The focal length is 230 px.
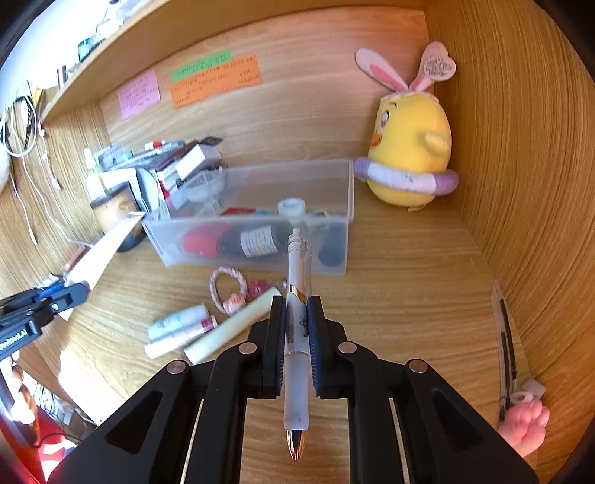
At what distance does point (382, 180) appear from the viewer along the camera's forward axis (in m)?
0.257

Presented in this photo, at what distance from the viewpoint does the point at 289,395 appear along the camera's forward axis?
0.290 ft

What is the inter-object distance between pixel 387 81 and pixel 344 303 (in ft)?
1.128

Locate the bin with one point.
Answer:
(346, 209)

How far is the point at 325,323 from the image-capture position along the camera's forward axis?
0.308 ft

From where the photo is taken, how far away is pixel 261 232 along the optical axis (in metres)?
0.224

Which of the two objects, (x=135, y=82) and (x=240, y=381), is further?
(x=135, y=82)

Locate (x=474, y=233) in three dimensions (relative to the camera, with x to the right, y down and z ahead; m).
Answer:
(0.246, -0.018, 0.240)

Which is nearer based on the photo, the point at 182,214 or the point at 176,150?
the point at 182,214

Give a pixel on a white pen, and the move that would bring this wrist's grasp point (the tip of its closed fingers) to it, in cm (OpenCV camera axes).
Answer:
(298, 298), offset (0.2, -0.9, -0.7)

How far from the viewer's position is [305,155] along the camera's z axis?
1.398ft

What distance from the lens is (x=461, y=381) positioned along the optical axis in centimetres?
12.1

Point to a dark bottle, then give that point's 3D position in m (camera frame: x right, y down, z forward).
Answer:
[257, 240], at (-0.037, -0.007, 0.233)

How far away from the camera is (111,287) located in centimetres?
27.9

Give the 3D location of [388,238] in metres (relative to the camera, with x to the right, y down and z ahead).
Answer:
(0.121, -0.012, 0.276)

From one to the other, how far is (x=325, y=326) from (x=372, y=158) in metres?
0.270

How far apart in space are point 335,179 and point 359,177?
0.129 feet

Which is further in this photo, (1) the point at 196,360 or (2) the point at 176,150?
(2) the point at 176,150

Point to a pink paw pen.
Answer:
[521, 410]

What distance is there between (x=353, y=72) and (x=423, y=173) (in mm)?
231

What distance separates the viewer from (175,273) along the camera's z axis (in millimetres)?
285
